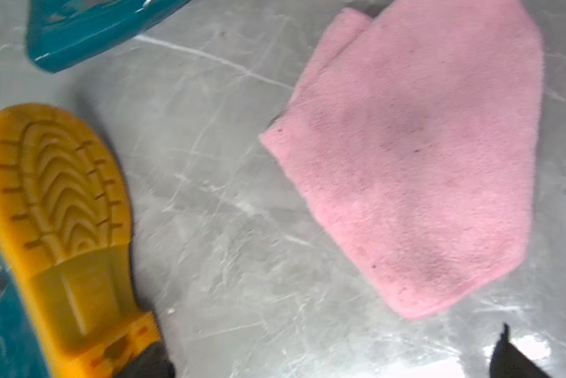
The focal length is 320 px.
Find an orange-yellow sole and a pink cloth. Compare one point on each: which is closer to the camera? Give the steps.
Orange-yellow sole: at (54, 201), depth ≈ 22.7 cm
Pink cloth: at (400, 141), depth ≈ 19.7 cm
Comparison: 19.7 < 22.7
Answer: pink cloth
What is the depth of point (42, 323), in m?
0.21
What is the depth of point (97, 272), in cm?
24.1
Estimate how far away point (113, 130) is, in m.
0.29
